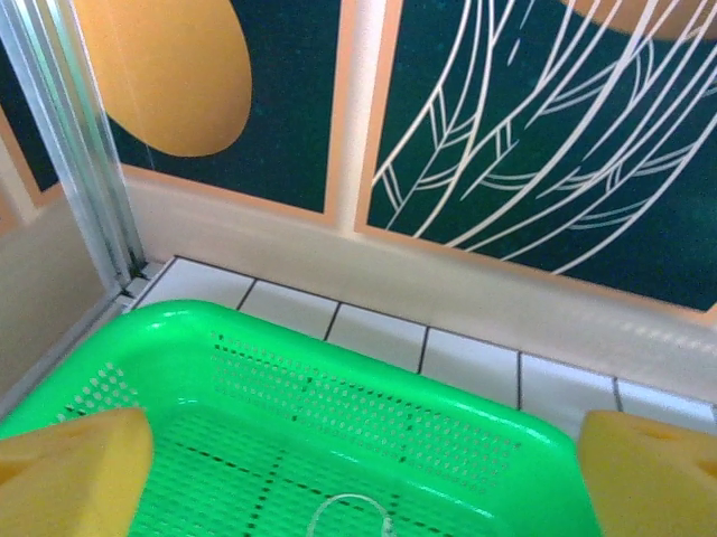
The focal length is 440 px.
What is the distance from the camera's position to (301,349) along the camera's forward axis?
0.325m

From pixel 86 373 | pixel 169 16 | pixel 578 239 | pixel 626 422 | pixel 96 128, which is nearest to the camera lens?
pixel 626 422

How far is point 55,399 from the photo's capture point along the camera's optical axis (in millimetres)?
280

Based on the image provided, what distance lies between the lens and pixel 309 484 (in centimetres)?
34.4

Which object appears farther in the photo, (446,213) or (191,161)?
(191,161)

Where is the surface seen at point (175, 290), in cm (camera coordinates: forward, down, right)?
(48.2, 2.1, -19.7)

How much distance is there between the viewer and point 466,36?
0.291 metres

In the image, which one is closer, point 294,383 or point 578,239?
point 294,383

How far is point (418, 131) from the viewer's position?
0.343 meters

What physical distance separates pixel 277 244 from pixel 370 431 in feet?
0.700

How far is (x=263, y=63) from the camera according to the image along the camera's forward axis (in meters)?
0.339

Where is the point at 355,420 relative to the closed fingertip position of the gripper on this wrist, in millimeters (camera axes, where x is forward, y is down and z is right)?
(249, 81, -2)

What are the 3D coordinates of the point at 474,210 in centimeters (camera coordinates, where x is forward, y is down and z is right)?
(37.6, -5.1, 10.0)

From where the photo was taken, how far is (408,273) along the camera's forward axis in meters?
0.439

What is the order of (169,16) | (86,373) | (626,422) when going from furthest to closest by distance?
(169,16)
(86,373)
(626,422)

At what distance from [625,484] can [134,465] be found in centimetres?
9.4

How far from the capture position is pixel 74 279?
0.460 meters

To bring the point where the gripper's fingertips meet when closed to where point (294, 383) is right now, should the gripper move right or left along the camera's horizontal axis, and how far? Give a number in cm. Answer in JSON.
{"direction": "left", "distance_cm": 5.0}

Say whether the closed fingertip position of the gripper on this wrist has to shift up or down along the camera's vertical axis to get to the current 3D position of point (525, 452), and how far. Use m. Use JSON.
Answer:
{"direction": "down", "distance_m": 0.091}

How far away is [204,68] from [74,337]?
30.2cm

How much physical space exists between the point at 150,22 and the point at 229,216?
0.589ft

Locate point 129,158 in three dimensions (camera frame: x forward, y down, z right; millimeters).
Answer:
(437, -112, -225)

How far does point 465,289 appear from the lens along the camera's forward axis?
0.433m

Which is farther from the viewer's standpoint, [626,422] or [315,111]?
[315,111]

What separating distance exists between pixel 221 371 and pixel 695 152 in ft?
1.258

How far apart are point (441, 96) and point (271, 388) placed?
0.847ft

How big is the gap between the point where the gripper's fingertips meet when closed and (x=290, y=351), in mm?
240
